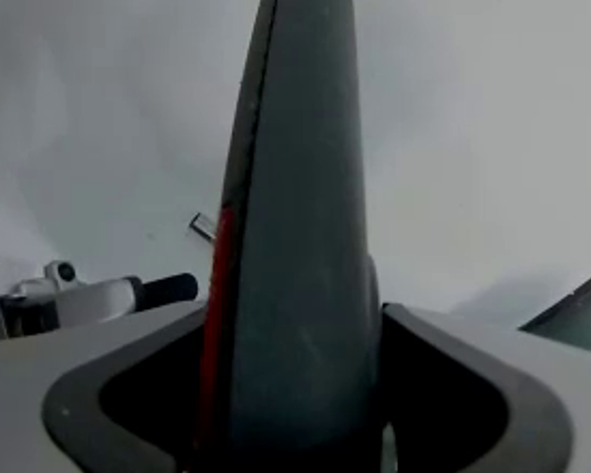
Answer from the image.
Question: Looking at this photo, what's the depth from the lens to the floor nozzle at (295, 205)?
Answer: 3.8 inches

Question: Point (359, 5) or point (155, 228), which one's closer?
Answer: Point (359, 5)

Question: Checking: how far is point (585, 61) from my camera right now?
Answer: 14.0 inches

